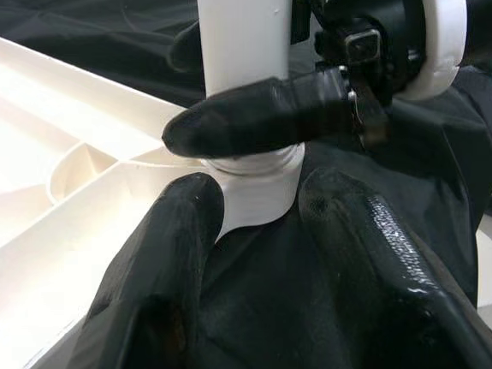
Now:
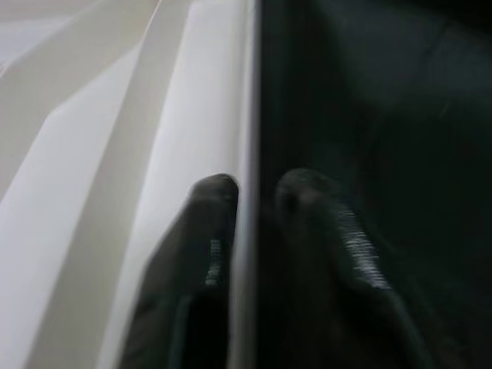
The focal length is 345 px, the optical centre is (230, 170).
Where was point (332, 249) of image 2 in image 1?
on the gripper
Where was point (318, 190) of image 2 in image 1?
on the gripper
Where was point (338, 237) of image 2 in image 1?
on the gripper
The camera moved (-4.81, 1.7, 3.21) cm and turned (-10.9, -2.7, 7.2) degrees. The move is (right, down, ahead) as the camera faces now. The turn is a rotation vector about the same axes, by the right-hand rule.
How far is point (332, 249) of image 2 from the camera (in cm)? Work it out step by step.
In image 1: it moves with the camera, so can't triangulate
Depth: about 6.3 cm
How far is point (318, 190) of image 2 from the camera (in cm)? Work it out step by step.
In image 1: it moves with the camera, so can't triangulate
Depth: about 7.8 cm
